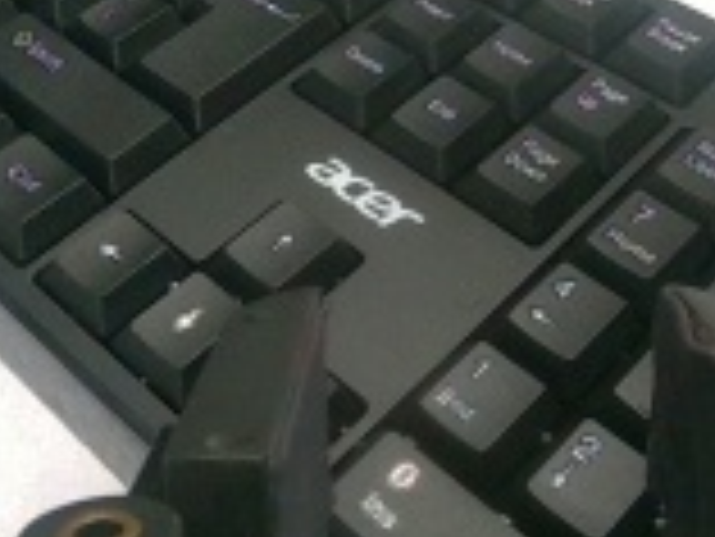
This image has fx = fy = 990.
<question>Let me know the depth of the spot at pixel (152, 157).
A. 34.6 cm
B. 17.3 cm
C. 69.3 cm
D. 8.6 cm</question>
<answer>B</answer>
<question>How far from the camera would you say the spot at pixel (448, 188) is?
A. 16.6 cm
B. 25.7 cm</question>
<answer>A</answer>
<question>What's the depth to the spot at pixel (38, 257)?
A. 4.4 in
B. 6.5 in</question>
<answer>B</answer>
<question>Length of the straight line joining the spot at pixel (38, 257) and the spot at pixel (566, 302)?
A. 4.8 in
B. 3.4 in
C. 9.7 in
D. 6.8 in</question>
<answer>B</answer>
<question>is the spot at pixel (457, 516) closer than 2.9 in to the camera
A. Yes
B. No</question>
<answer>B</answer>
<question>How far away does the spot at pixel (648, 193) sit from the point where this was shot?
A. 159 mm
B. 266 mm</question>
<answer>A</answer>
